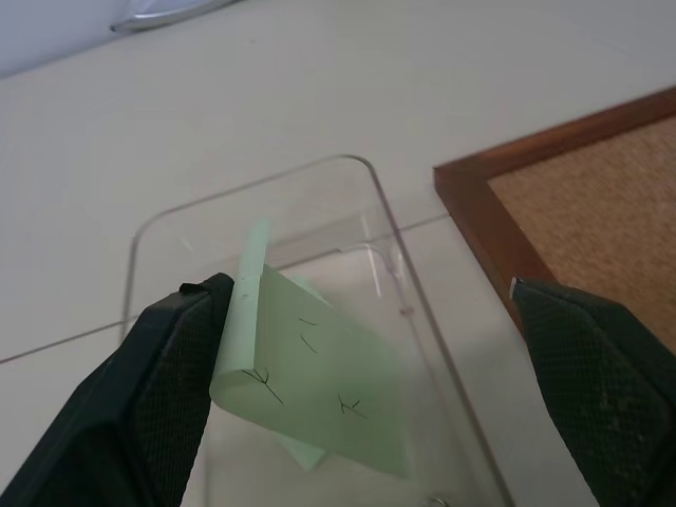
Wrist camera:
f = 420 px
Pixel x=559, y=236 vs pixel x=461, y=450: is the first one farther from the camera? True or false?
true
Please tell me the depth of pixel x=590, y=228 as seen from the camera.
17.1 centimeters
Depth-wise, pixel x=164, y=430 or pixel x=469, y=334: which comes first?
pixel x=164, y=430
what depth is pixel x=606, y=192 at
17.8 centimeters
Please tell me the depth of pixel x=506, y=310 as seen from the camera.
16.5 centimeters
